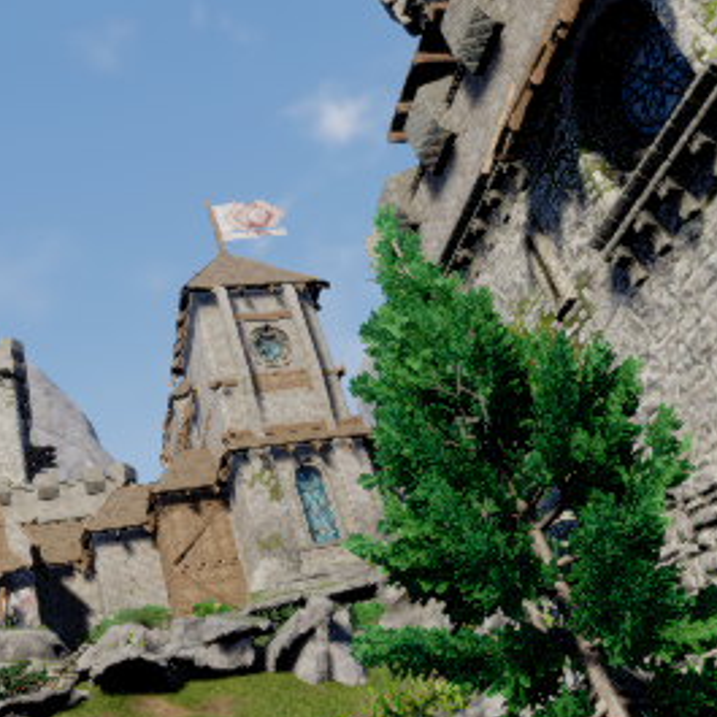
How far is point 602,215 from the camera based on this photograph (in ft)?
60.1

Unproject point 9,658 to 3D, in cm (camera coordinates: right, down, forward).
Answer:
(-1194, 1034, 2790)

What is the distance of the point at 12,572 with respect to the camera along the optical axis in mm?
37138

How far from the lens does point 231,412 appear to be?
38.4m

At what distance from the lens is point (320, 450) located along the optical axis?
1478 inches

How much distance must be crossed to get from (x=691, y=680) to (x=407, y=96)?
30668 mm

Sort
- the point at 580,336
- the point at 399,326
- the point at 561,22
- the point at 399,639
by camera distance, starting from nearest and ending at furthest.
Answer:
the point at 399,639, the point at 399,326, the point at 561,22, the point at 580,336

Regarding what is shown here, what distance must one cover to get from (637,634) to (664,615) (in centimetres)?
26

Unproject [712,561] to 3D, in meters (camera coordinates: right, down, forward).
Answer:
(6.13, 3.61, 14.97)

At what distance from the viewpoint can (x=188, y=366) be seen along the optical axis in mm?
44810

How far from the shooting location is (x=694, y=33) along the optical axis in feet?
52.1

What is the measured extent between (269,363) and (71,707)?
828 inches

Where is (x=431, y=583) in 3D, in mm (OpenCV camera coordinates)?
(606, 1927, 7131)

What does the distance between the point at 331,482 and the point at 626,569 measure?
105ft

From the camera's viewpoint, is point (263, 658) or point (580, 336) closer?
point (580, 336)

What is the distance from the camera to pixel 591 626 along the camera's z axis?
6.10m

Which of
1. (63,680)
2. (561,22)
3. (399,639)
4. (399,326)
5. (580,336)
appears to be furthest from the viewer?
(63,680)

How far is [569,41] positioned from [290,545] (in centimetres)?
2223

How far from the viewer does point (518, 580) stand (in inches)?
253

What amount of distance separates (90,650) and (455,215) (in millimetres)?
15602

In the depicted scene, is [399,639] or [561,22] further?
[561,22]

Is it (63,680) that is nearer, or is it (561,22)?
(561,22)

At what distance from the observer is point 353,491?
3709 centimetres
